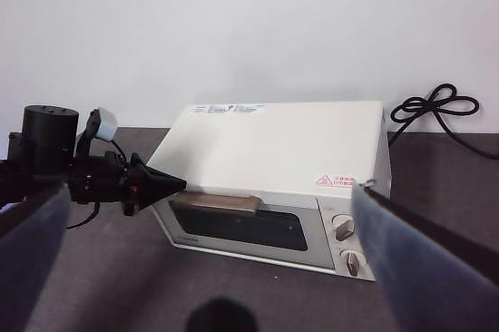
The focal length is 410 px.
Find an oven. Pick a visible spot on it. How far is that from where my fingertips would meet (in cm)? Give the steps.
Where the fingertips would meet: at (215, 193), depth: about 13.4 cm
Oven: at (282, 143), depth: about 62.2 cm
Ahead = object depth - fingertip depth = 62.2 - 13.4 = 48.8 cm
Right of the fingertips: about 10.2 cm
Down from the fingertips: about 1.8 cm
Distance = sqrt(ahead^2 + right^2 + down^2) = sqrt(48.8^2 + 10.2^2 + 1.8^2) = 49.9 cm
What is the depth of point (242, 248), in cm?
67.7
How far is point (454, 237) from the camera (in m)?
0.097
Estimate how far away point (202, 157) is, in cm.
65.4
